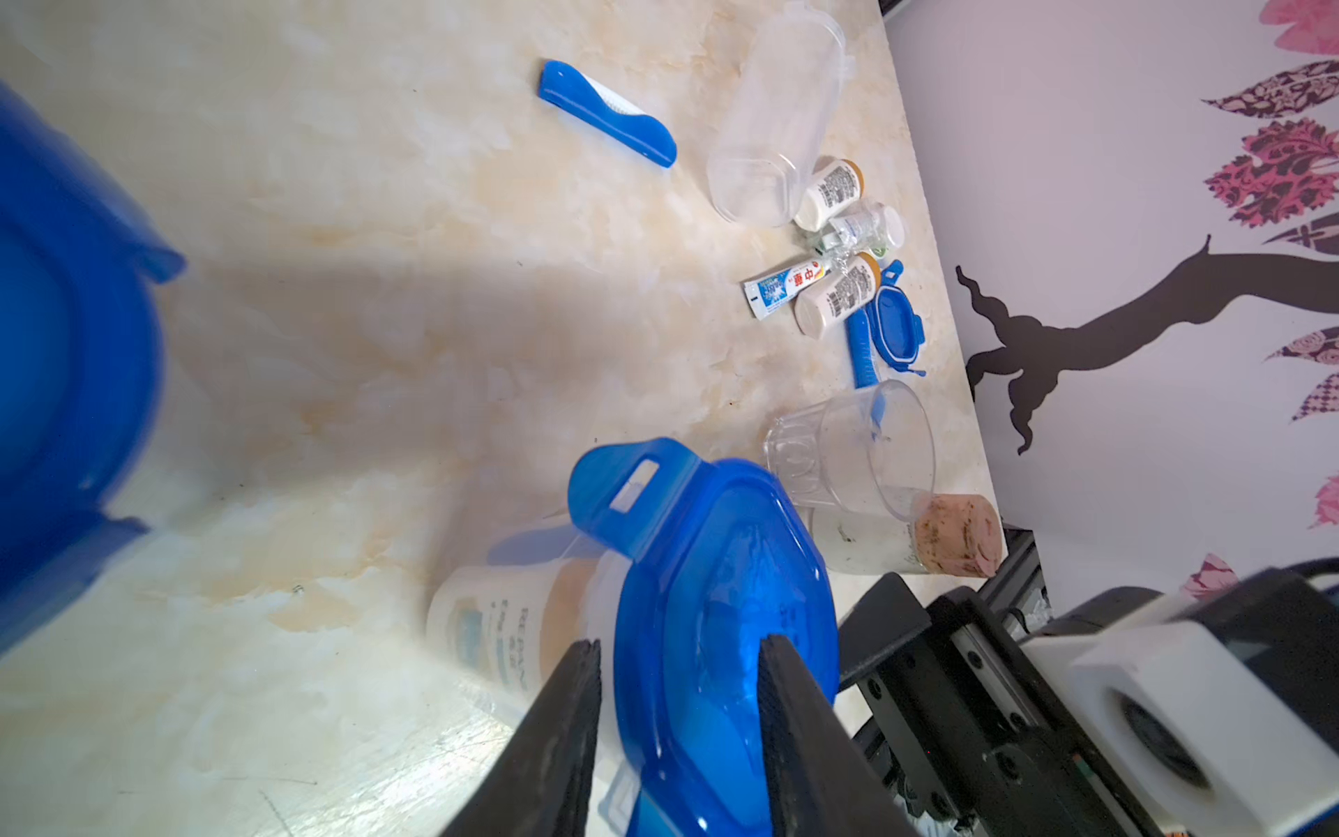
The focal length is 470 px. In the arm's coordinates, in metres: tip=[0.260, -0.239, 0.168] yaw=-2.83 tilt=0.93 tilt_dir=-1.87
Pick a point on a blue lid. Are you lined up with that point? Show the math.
Blue lid: pixel (727, 577)
Going straight down, the gripper lands at: (661, 660)
Error right in the picture ≈ 0.025 m
Error up in the picture ≈ 0.014 m
Picture right, in the arm's axes = (cos(yaw), sin(yaw)) = (cos(-2.83), sin(-2.83)) = (-0.952, -0.307)
Picture up, in the arm's axes = (-sin(yaw), cos(yaw)) = (0.307, -0.952)
Move = error right × picture right + error up × picture up = 0.025 × (-0.952, -0.307) + 0.014 × (0.307, -0.952) = (-0.020, -0.021) m
New position = tip + move = (0.260, -0.239) + (-0.020, -0.021) = (0.240, -0.260) m
Distance to move = √((-0.020)² + (-0.021)²) = 0.029 m
Lined up (within 0.02 m)? 0.029 ≥ 0.02, so no
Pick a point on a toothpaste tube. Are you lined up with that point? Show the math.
Toothpaste tube: pixel (778, 286)
Going straight down, the gripper lands at: (661, 660)
Error right in the picture ≈ 0.211 m
Error up in the picture ≈ 0.202 m
Picture right, in the arm's axes = (cos(yaw), sin(yaw)) = (cos(-2.83), sin(-2.83)) = (-0.952, -0.307)
Picture up, in the arm's axes = (-sin(yaw), cos(yaw)) = (0.307, -0.952)
Move = error right × picture right + error up × picture up = 0.211 × (-0.952, -0.307) + 0.202 × (0.307, -0.952) = (-0.139, -0.257) m
New position = tip + move = (0.260, -0.239) + (-0.139, -0.257) = (0.121, -0.496) m
Distance to move = √((-0.139)² + (-0.257)²) = 0.292 m
Lined up (within 0.02 m)? 0.292 ≥ 0.02, so no
